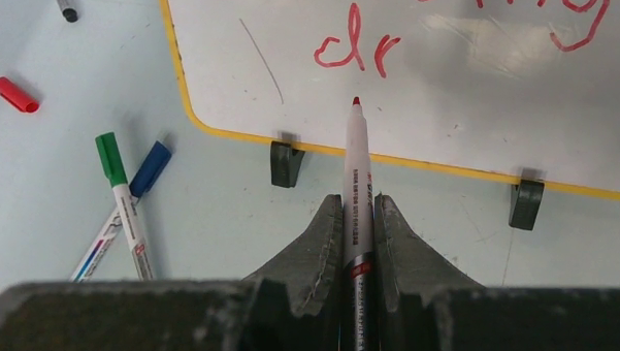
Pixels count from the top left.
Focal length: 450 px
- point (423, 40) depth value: 22.9 centimeters.
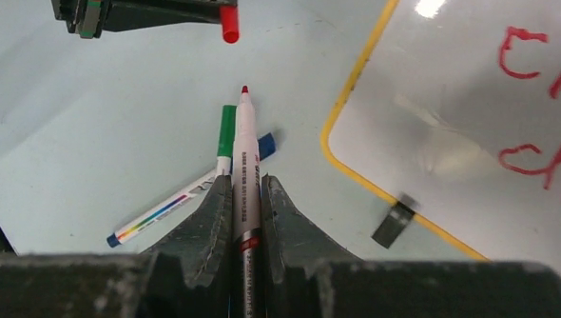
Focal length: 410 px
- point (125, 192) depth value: 30.6 centimeters.
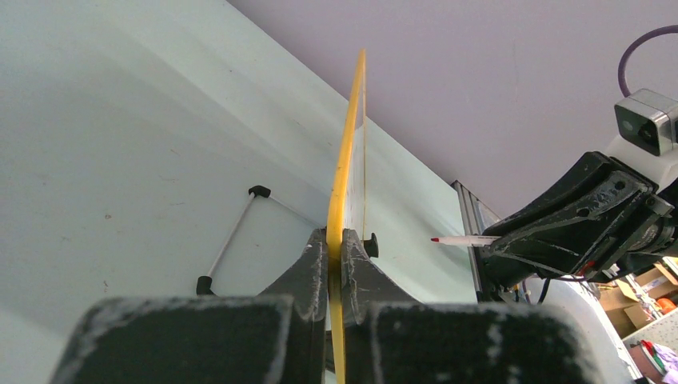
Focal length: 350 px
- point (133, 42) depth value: 42.4 centimeters.
